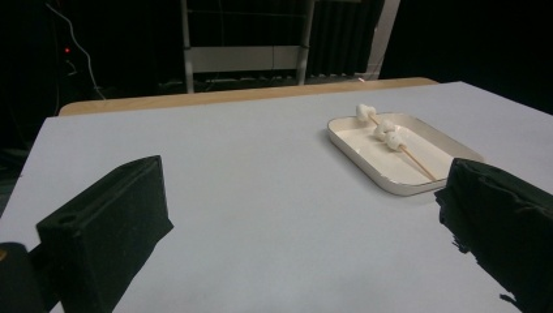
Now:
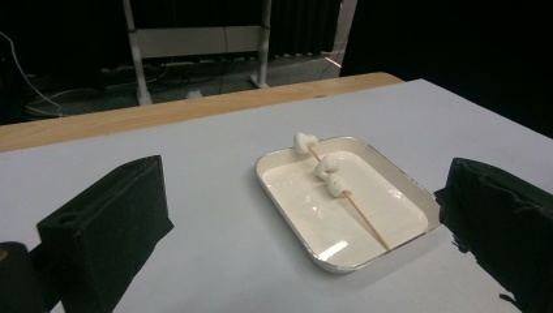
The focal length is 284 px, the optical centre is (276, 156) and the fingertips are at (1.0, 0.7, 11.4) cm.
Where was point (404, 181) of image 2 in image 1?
[452, 144]
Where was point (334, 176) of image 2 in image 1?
[392, 133]
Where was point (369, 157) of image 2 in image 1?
[419, 128]
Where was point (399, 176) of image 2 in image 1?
[447, 140]
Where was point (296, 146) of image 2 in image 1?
[358, 115]
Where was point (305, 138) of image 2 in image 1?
[366, 108]
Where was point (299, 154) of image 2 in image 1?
[360, 122]
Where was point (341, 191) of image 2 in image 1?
[397, 144]
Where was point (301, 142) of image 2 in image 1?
[363, 110]
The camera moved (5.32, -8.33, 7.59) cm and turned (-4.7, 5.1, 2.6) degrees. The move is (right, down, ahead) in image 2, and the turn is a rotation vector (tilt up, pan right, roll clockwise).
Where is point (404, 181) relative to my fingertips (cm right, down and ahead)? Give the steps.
Same point in image 1: (452, 144)
Lens distortion: small
With the camera's turn undone = (452, 144) rotated by (4.7, -5.1, -2.6) degrees = (419, 115)
Disparity in y = 115 - 181 = -66 px
Pixels from centre = 115 - 156 = -41 px
Depth = (focal length * move down - pixels from centre * move ahead) / disparity = (284 * (-8.33) - (-41) * 7.59) / (-66) = (-2365.72 - (-311.19)) / (-66) = -2054.53 / (-66) = 31.1 cm
Right of the camera = (x - centre x) * depth / focal length = (404 - 276) * 31.1 / 284 = 14.0 cm
Down from the camera = (y - centre y) * depth / focal length = (181 - 156) * 31.1 / 284 = 2.7 cm
From the fingertips = (right, down, depth) - fingertips = (14.0, 2.7, 31.1) - (1.0, 0.7, 11.4) = (13.0, 2.0, 19.7) cm
Between the fingers? no
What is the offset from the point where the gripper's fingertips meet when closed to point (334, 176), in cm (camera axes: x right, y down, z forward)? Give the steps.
Same point in image 1: (392, 133)
Lens distortion: small
With the camera's turn undone = (392, 133) rotated by (4.7, -5.1, -2.6) degrees = (363, 106)
Disparity in y = 106 - 176 = -70 px
Pixels from centre = 106 - 156 = -50 px
Depth = (focal length * move down - pixels from centre * move ahead) / disparity = (284 * (-8.33) - (-50) * 7.59) / (-70) = (-2365.72 - (-379.5)) / (-70) = -1986.22 / (-70) = 28.4 cm
Right of the camera = (x - centre x) * depth / focal length = (334 - 276) * 28.4 / 284 = 5.8 cm
Down from the camera = (y - centre y) * depth / focal length = (176 - 156) * 28.4 / 284 = 2.0 cm
From the fingertips = (right, down, depth) - fingertips = (5.8, 2.0, 28.4) - (1.0, 0.7, 11.4) = (4.8, 1.3, 17.0) cm
Between the fingers? no
